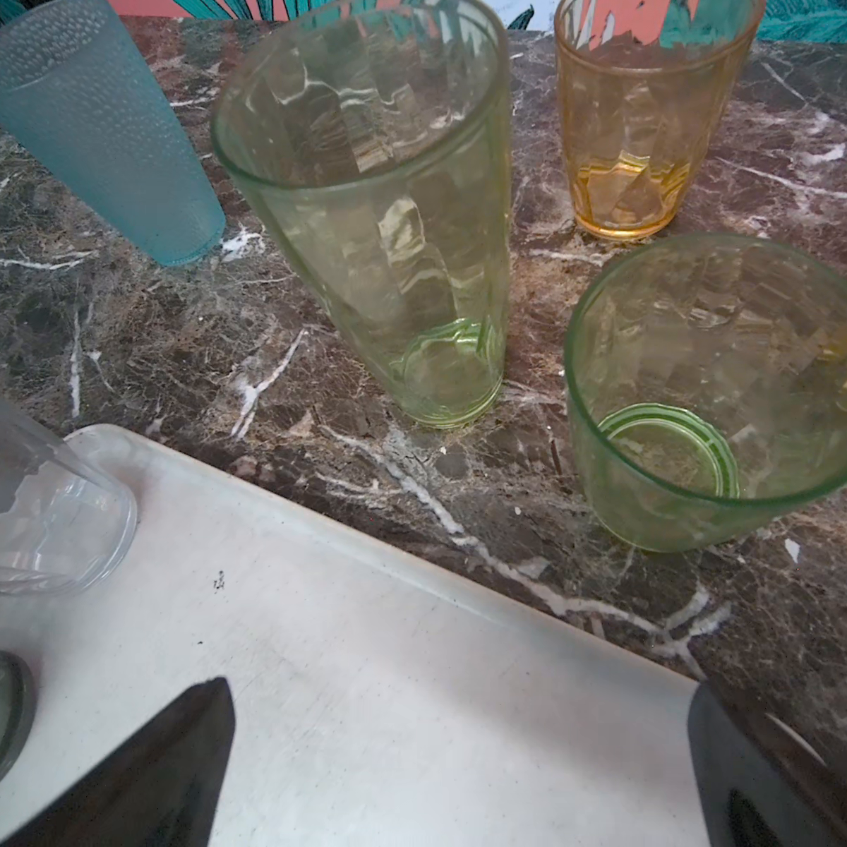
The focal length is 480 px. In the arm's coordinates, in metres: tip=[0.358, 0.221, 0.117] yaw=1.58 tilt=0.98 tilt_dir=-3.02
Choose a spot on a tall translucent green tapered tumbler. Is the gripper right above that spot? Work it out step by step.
Tall translucent green tapered tumbler: pixel (337, 95)
Going straight down, the gripper lands at: (502, 714)
Error right in the picture ~ -0.037 m
Error up in the picture ~ 0.169 m
Picture right, in the arm's axes = (cos(yaw), sin(yaw)) = (cos(1.58), sin(1.58)) = (-0.009, 1.000)
Picture up, in the arm's axes = (-sin(yaw), cos(yaw)) = (-1.000, -0.009)
Move = error right * picture right + error up * picture up = -0.037 * (-0.009, 1.000) + 0.169 * (-1.000, -0.009) = (-0.169, -0.039) m
New position = tip + move = (0.358, 0.221) + (-0.169, -0.039) = (0.189, 0.182) m
Length of the move = sqrt((-0.169)**2 + (-0.039)**2) = 0.173 m
Lined up (within 0.02 m)? 0.173 >= 0.02, so no
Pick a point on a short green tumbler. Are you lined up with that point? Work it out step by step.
Short green tumbler: pixel (770, 395)
Going straight down, the gripper lands at: (502, 714)
Error right in the picture ~ 0.104 m
Error up in the picture ~ 0.094 m
Picture right, in the arm's axes = (cos(yaw), sin(yaw)) = (cos(1.58), sin(1.58)) = (-0.009, 1.000)
Picture up, in the arm's axes = (-sin(yaw), cos(yaw)) = (-1.000, -0.009)
Move = error right * picture right + error up * picture up = 0.104 * (-0.009, 1.000) + 0.094 * (-1.000, -0.009) = (-0.095, 0.103) m
New position = tip + move = (0.358, 0.221) + (-0.095, 0.103) = (0.263, 0.324) m
Length of the move = sqrt((-0.095)**2 + 0.103**2) = 0.140 m
Lined up (within 0.02 m)? 0.140 >= 0.02, so no
